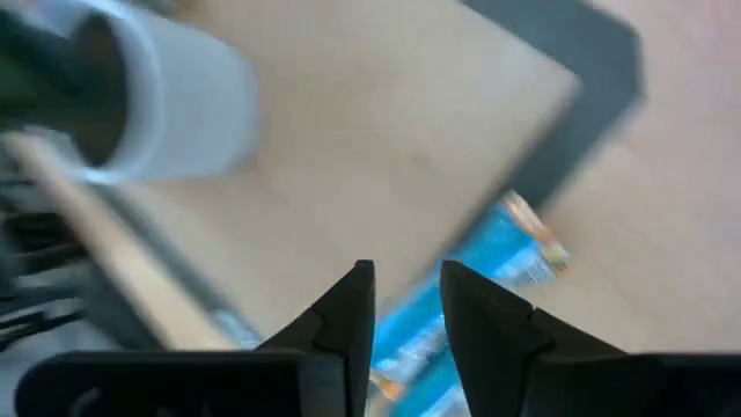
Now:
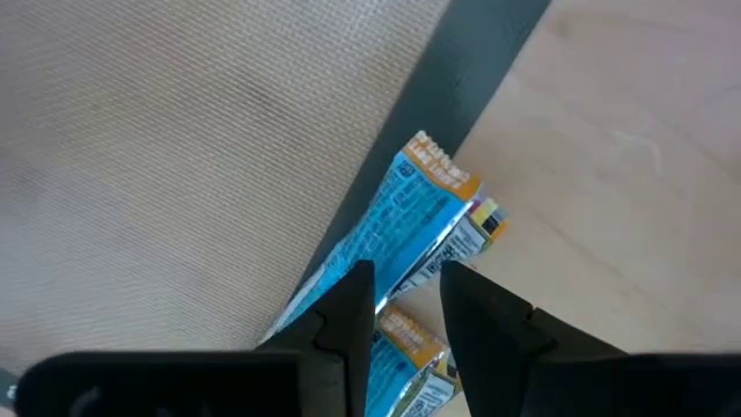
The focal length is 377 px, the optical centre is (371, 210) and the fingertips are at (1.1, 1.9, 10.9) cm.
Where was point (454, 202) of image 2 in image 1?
[534, 242]
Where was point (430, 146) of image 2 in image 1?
[521, 203]
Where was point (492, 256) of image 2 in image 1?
[558, 288]
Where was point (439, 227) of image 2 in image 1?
[520, 258]
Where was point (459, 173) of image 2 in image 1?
[539, 223]
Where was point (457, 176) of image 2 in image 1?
[538, 225]
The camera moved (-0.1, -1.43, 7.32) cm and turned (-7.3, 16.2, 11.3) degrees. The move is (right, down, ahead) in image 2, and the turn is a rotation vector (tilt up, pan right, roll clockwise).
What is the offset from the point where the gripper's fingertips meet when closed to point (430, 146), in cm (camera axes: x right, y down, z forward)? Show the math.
In image 1: (521, 203)
Lens distortion: small, but there's too little parallax to triangulate reliably
Depth ≈ 12.6 cm
Right of the camera = (x - centre x) × depth / focal length = (430 - 371) × 12.6 / 377 = 2.0 cm
Down from the camera = (y - centre y) × depth / focal length = (146 - 210) × 12.6 / 377 = -2.1 cm
Offset = (right, down, depth) - fingertips = (2.0, -2.1, 12.6) - (1.1, 1.9, 10.9) = (0.9, -4.0, 1.7) cm
If I closed now, would that point be between the fingertips? no
